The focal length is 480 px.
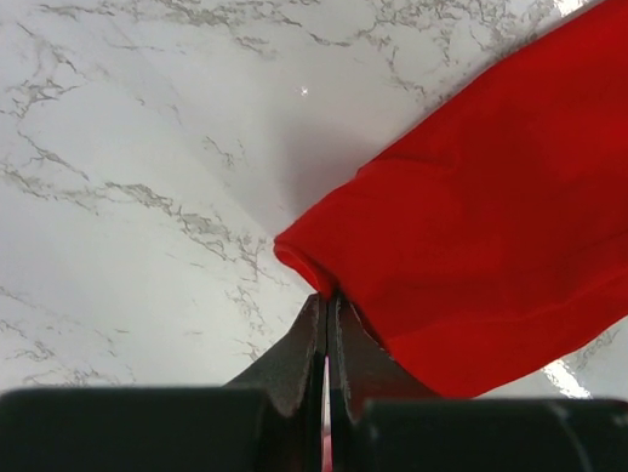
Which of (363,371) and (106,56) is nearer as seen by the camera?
(363,371)

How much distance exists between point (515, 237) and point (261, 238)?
0.428 feet

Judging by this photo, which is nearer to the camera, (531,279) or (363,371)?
(363,371)

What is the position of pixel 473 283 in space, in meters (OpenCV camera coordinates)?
(0.082, 0.024, 0.241)

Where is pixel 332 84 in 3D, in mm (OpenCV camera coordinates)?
(9, -68, 215)

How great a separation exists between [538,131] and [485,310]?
0.09 m

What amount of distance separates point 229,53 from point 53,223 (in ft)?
0.45

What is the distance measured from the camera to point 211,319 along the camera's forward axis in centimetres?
28.7

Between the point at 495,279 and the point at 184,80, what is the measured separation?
17.9cm

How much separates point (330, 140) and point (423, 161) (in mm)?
45

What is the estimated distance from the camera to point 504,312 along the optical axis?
244mm

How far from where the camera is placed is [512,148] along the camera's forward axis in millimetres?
214

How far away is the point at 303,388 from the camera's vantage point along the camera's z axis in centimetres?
7.7

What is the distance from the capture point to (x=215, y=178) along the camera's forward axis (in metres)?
0.24

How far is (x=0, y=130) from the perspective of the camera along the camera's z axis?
238mm

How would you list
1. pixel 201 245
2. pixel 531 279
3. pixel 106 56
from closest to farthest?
pixel 106 56 < pixel 531 279 < pixel 201 245

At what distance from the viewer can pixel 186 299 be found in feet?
0.92

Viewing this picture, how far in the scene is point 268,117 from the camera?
0.23 meters

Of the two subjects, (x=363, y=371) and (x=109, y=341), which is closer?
(x=363, y=371)

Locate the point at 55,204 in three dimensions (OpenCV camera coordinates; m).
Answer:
(-0.137, -0.017, 0.256)

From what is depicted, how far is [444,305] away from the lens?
9.64 inches

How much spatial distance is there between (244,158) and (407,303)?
0.11 meters

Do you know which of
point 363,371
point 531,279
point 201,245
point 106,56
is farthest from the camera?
point 201,245
